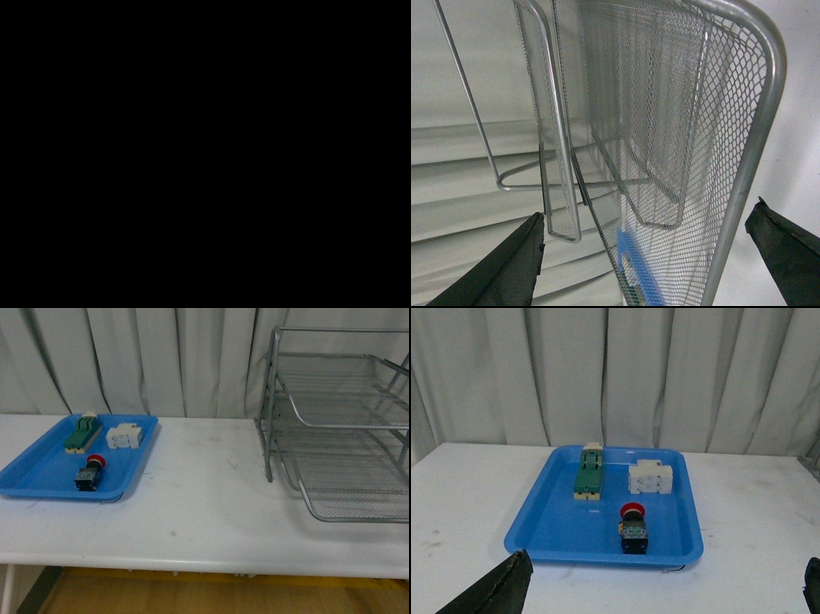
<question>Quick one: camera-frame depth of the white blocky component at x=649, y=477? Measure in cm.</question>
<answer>Close to 58.9 cm.</answer>
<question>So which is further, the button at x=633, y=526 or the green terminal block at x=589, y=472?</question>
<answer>The green terminal block, I'd say.</answer>
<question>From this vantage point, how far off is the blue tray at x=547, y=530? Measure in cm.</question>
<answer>Depth: 51.0 cm.</answer>
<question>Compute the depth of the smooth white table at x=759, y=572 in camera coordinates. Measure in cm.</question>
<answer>Roughly 43.8 cm from the viewpoint.</answer>
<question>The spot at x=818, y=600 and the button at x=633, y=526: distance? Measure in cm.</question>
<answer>Approximately 38.4 cm.</answer>
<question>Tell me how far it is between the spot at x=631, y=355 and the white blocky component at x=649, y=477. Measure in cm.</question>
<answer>My estimate is 22.9 cm.</answer>
